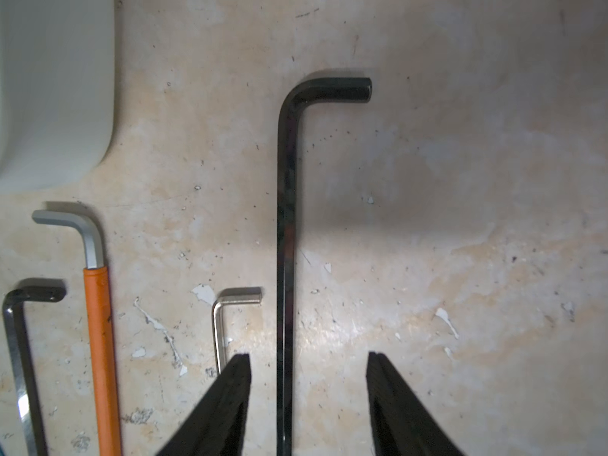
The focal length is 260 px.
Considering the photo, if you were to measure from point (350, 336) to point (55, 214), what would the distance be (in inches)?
7.51

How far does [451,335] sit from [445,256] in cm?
4.4

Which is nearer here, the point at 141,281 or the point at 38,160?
the point at 38,160

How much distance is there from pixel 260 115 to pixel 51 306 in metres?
0.18

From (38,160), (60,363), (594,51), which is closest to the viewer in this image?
(38,160)

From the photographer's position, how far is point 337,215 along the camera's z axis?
0.14 m

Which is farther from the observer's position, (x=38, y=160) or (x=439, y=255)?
(x=439, y=255)

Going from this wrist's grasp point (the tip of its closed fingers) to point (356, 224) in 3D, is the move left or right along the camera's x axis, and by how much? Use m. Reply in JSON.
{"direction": "right", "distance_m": 0.032}

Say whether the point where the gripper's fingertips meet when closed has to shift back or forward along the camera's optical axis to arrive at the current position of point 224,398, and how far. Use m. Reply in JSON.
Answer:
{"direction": "back", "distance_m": 0.025}

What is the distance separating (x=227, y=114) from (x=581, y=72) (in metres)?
0.18

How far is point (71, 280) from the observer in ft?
0.54

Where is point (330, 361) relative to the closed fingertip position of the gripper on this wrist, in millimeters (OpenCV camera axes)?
(18, 27, 63)

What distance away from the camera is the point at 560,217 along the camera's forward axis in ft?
0.45

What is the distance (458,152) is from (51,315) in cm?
27.0

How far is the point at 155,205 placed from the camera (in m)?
0.15

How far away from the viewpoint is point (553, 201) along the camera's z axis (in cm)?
13.7

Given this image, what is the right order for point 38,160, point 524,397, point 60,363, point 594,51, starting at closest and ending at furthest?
point 38,160 → point 594,51 → point 524,397 → point 60,363

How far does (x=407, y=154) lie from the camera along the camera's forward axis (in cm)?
13.7

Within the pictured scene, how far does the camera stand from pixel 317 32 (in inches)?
5.12

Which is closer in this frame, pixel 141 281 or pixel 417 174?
pixel 417 174

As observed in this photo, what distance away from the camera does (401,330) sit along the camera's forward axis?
0.15m

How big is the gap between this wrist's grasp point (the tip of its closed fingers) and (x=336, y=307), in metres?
0.06

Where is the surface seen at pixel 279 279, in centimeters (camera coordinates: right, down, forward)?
(-1.4, 2.8, 15.0)

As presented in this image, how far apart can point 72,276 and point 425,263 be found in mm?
220

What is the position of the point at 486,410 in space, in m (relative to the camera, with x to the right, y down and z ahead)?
(0.108, 0.101, 0.157)

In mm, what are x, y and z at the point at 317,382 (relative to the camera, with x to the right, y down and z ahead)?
(8, 90, 163)

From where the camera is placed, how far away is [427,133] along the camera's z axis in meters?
0.14
